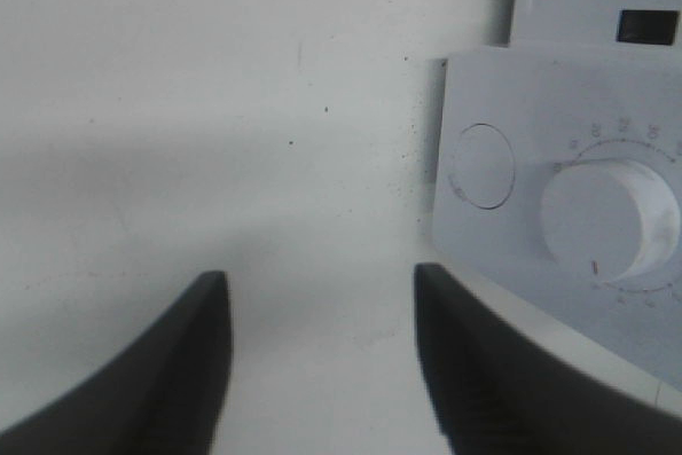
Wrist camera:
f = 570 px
After a horizontal flip of this photo, the white dial would be on which side of the gripper: right or left?
Answer: left
Between the round button near [484, 164] and the white dial, which has the smaller pixel column number, counting from the image's left edge: the white dial or the round button near [484, 164]?
Answer: the round button
